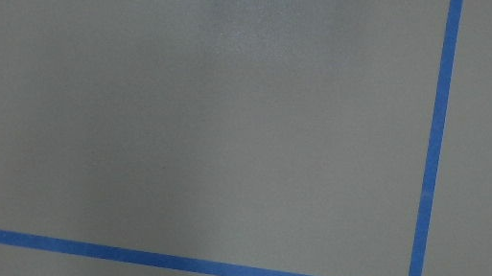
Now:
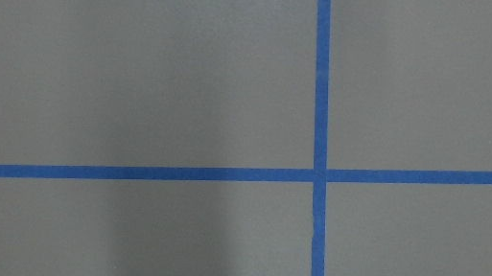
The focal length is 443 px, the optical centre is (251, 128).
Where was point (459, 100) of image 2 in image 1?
out of view
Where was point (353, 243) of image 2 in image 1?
out of view
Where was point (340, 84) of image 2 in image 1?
[443, 208]
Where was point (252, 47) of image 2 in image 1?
[362, 159]
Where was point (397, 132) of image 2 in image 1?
[491, 263]
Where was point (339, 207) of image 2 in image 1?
out of view
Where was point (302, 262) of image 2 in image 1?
out of view
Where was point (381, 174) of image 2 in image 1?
out of view
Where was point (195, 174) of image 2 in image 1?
out of view
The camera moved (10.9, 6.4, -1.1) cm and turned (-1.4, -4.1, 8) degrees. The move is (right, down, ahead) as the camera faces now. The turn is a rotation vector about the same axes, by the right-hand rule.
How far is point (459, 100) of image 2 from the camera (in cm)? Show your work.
Match in image 1: out of view, so can't triangulate
Estimated depth ≈ 33.8 cm
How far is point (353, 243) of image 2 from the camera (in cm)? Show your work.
Match in image 1: out of view, so can't triangulate
Estimated depth ≈ 34.0 cm
